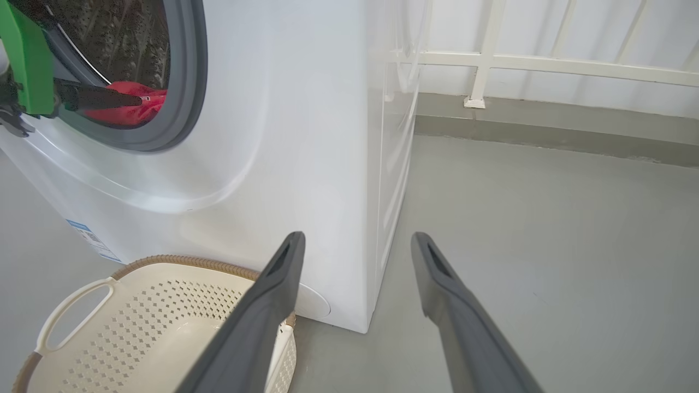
How far is the washing machine at pixel [306, 137] from where the picture was taken?
A. 8 in
B. 12 in
C. 5 in
A.
Could you estimate how far the point at [632, 336] is from the camera?
A. 15 in
B. 31 in
C. 65 in
D. 7 in
A.
Compute the depth of the point at [282, 226] in camera coordinates.
A. 11 in
B. 5 in
A.
Please determine whether the clothes at pixel [128, 111] is closer to the camera than the white railing at pixel [546, 63].
A. No
B. Yes
B.
From this vantage point, how far off is the basket at pixel [137, 305]?
A. 15 in
B. 32 in
A.
closer one? the point at [644, 86] / the point at [264, 242]
A. the point at [644, 86]
B. the point at [264, 242]
B.
Depth to the point at [344, 152], please.
A. 15 in
B. 8 in
B.
The point at [122, 65] — depth?
A. 17 in
B. 8 in
A.
